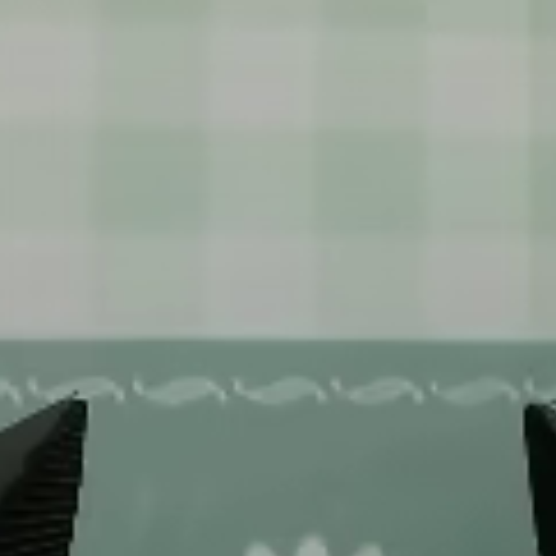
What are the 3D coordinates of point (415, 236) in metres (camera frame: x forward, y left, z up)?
(0.381, -0.048, 0.014)

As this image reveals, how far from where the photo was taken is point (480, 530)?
379 mm

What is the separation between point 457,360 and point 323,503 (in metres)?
0.067

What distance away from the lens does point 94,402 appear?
0.373 metres

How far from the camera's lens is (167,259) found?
375 mm

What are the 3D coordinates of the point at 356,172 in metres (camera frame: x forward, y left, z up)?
(0.380, -0.027, 0.036)

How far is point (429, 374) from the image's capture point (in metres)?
0.380

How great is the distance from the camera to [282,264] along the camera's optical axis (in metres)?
0.378

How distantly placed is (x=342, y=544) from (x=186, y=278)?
10.5 centimetres

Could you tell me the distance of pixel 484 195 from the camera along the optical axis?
0.383m

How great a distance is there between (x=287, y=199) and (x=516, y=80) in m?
0.092

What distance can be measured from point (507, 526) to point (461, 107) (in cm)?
14.6

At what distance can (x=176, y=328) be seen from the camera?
37.5cm

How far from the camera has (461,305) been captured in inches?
15.03

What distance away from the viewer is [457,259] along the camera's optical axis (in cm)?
38.2

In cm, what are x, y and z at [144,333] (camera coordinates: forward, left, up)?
(37.4, 4.5, -1.9)

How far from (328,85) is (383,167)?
1.35 inches

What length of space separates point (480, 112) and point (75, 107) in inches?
5.47
